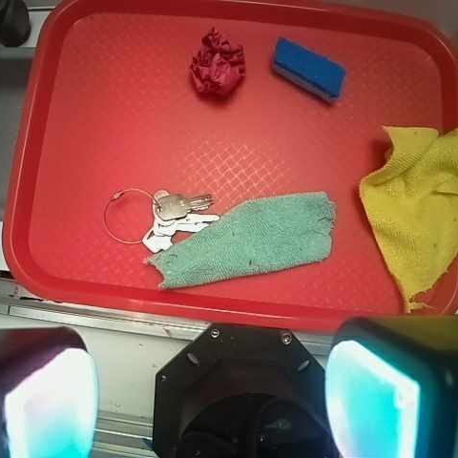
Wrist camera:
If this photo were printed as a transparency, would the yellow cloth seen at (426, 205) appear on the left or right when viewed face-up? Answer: Right.
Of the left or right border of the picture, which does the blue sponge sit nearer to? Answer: Right.
